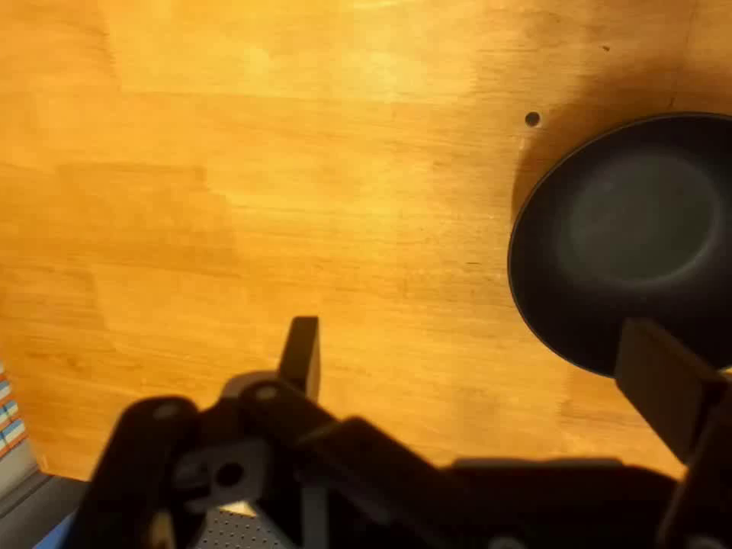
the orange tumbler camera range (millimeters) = not in view
depth at the point at (126,191) (millimeters) = 475
range to the point at (524,332) (millimeters) = 440
